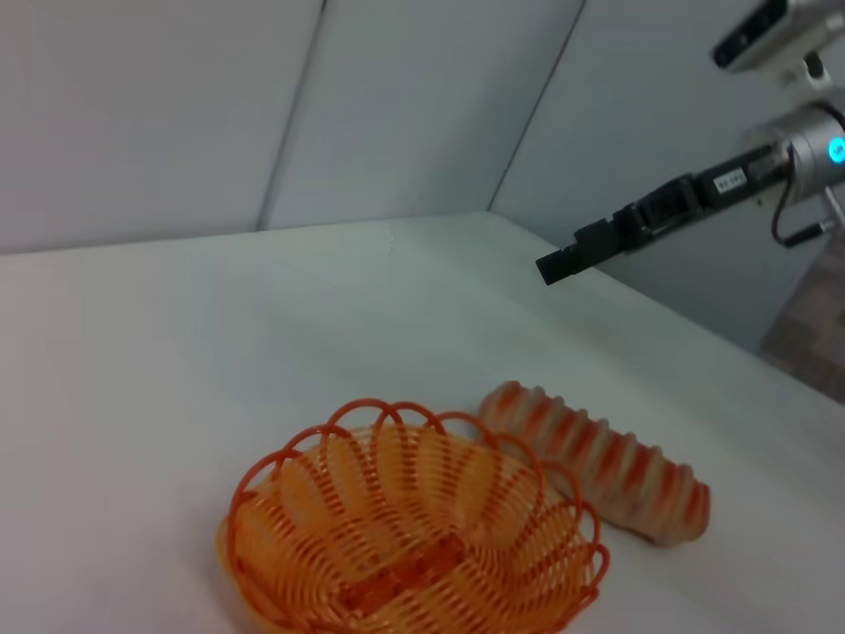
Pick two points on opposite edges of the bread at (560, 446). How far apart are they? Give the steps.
Real size ≈ 13.8 cm
Endpoints: (481, 406), (706, 522)
Size in the image = √((706 - 481)² + (522 - 406)²) = 253 px
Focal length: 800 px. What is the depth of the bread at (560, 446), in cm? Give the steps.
Depth = focal length · real size / size in the image = 800 · 13.8 / 253 = 43.6 cm
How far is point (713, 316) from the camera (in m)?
0.938
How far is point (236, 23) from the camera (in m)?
0.511
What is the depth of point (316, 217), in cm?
69.2
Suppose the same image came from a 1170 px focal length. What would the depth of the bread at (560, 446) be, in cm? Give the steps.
Depth = focal length · real size / size in the image = 1170 · 13.8 / 253 = 63.8 cm
